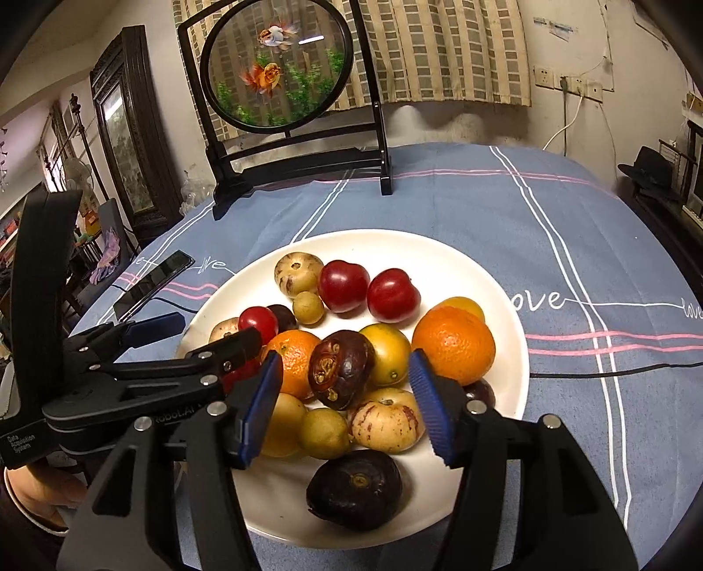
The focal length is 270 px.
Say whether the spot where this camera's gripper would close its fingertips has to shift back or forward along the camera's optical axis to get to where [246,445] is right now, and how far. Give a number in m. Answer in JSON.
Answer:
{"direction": "back", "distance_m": 0.067}

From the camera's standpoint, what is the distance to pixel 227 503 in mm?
39

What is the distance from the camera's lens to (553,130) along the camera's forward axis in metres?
0.684

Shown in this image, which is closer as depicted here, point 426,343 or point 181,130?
point 426,343

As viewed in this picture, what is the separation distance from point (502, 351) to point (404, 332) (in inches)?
2.90

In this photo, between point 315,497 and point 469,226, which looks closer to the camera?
point 315,497

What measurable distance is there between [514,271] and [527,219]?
0.336ft

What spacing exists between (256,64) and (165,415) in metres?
0.525

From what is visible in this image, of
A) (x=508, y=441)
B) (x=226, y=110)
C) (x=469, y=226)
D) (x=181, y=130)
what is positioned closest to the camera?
(x=508, y=441)

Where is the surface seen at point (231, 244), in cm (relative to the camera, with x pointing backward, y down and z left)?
(-36.6, -6.1, 17.0)

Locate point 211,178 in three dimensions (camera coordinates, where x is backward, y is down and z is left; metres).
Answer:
(-1.295, -0.607, 0.766)

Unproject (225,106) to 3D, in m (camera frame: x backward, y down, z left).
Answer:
(-0.400, -0.350, 0.238)

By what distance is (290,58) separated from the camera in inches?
12.95

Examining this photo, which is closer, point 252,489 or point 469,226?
point 252,489

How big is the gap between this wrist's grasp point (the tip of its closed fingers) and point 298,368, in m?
0.037

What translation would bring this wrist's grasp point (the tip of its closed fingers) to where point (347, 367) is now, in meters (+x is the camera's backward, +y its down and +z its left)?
(0.006, 0.001, 0.001)

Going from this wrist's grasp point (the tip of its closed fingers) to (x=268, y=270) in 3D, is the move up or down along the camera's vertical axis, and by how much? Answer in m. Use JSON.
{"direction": "up", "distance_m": 0.052}

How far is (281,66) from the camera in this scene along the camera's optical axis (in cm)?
34.1

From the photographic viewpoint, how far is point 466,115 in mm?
804

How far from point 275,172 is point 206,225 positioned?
0.172 m

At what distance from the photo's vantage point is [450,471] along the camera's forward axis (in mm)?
109

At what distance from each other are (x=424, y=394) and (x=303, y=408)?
0.073 meters

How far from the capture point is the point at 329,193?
0.448 meters

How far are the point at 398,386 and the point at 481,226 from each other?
213mm

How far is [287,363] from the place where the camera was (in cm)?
15.1

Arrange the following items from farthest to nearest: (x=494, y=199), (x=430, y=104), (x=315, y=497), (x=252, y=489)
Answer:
(x=430, y=104) > (x=494, y=199) > (x=252, y=489) > (x=315, y=497)

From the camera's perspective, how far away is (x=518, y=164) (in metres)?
0.377
